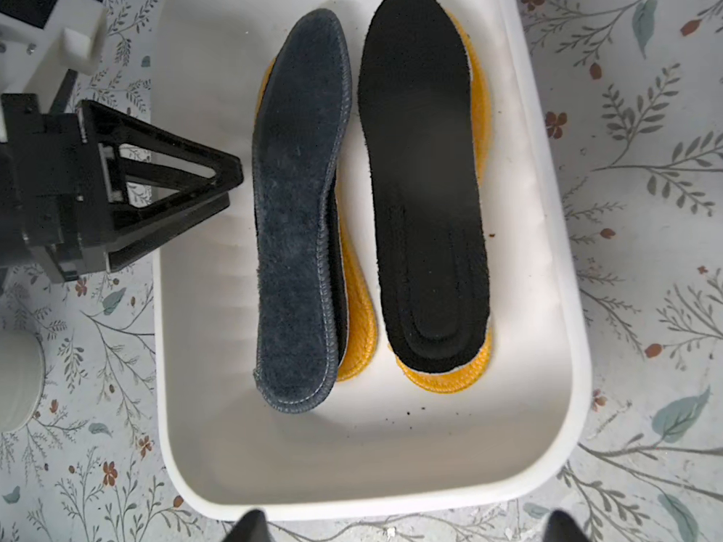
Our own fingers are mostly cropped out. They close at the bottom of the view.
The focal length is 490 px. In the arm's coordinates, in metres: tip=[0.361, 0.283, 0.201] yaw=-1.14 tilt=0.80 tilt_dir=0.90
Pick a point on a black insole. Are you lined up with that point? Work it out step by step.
Black insole: pixel (414, 71)
Going straight down, the gripper lands at: (532, 462)
Offset right in the picture: about -0.073 m
Offset up in the picture: about 0.208 m
Picture right, in the arm's axes = (cos(yaw), sin(yaw)) = (cos(-1.14), sin(-1.14)) = (0.418, -0.909)
Picture up, in the arm's axes = (-sin(yaw), cos(yaw)) = (0.909, 0.418)
Move = offset right * picture right + offset up * picture up = -0.073 * (0.418, -0.909) + 0.208 * (0.909, 0.418) = (0.159, 0.153) m
New position = tip + move = (0.361, 0.283) + (0.159, 0.153) = (0.520, 0.436) m
Distance to move = sqrt(0.159^2 + 0.153^2) = 0.221 m
Lined up (within 0.02 m)? 0.221 >= 0.02, so no
